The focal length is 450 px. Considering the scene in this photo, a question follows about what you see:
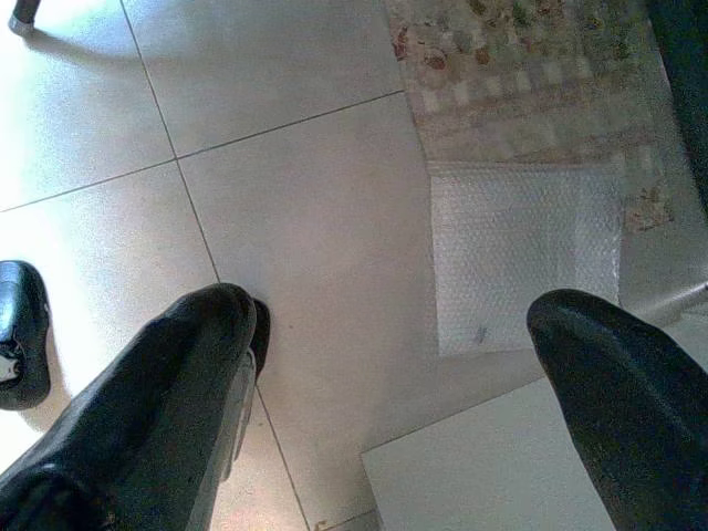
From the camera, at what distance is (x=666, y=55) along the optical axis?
2.247ft

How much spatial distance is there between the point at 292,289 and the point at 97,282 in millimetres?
260

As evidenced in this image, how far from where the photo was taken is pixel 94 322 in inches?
23.57

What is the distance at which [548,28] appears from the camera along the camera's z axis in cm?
66.6

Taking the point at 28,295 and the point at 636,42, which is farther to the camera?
the point at 636,42

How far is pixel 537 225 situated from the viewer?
670 mm

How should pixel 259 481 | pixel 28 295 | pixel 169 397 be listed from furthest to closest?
pixel 259 481 > pixel 28 295 > pixel 169 397

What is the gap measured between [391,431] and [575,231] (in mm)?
411

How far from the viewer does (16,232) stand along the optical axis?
58.3 centimetres

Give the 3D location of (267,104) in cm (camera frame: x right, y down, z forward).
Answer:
(-12.2, -21.7, 61.6)

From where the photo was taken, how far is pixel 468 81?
2.138 feet

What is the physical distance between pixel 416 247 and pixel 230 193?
273 mm

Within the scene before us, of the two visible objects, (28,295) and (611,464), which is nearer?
(611,464)

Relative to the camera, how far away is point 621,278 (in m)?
0.695

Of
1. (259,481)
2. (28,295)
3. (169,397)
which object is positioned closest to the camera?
(169,397)

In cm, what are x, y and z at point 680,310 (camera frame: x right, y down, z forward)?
(51.5, 7.7, 70.4)

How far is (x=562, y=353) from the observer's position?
0.088 m

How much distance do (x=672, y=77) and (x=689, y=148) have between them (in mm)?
113

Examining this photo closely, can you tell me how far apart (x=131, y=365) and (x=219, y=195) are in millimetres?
578

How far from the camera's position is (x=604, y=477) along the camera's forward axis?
79mm

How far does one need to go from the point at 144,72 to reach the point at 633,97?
719 millimetres

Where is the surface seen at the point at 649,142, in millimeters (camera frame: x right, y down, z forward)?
(460, -186, 694)
